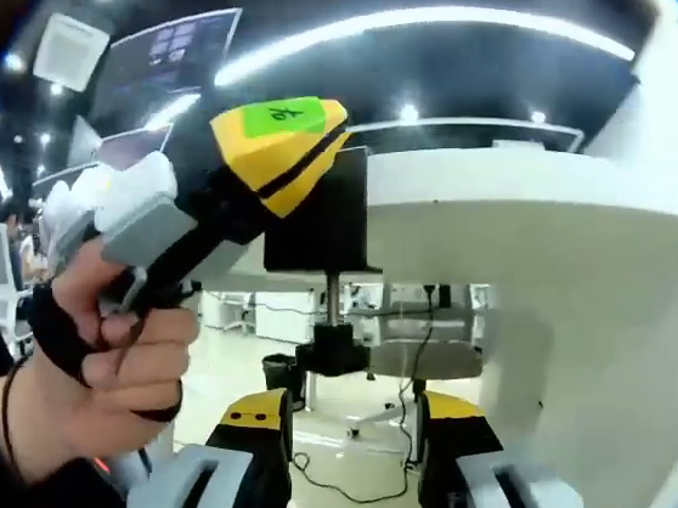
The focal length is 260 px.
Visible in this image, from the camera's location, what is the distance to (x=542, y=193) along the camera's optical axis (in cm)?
7.8

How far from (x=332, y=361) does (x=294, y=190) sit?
0.266ft

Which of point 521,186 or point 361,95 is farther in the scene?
point 361,95

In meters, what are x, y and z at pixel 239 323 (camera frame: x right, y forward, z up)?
(-1.454, 3.459, -0.995)

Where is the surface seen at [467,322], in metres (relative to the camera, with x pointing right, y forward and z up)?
(0.643, 1.149, -0.342)

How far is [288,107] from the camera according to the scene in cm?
8.6

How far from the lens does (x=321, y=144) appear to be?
9.4 cm

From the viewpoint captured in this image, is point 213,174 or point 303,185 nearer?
point 213,174

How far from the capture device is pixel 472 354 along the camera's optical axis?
32.13 inches

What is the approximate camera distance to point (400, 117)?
290.2 cm

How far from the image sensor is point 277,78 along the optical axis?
2.350 m

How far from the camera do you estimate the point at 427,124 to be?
2.870 m

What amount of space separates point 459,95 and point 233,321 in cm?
426.3

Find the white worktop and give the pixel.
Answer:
(585, 181)

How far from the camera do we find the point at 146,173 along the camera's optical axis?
66 mm

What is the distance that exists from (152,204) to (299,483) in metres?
0.972

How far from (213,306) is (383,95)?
376.6cm

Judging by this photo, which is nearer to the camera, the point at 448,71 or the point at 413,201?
the point at 413,201
